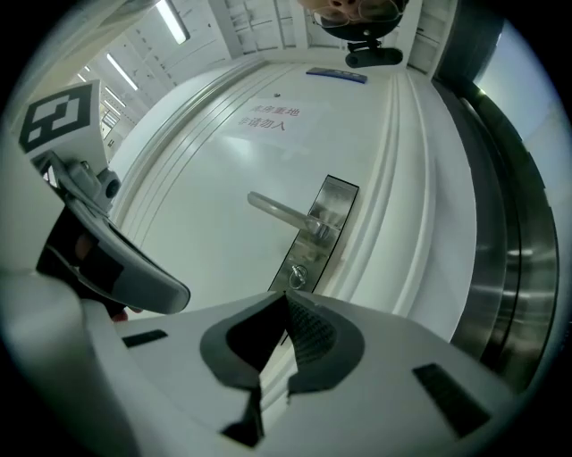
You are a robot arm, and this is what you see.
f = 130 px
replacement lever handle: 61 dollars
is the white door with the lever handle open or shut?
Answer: the white door looks shut.
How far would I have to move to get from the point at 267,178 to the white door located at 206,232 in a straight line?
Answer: Approx. 18.6cm
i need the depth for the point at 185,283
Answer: Approx. 25.3cm
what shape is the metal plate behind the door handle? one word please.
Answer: rectangular
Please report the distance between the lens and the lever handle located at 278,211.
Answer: Approx. 20.1cm
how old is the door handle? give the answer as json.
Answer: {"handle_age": null, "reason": "can't tell from the photo"}
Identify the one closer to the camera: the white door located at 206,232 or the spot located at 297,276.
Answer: The spot located at 297,276
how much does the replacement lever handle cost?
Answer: 61 dollars
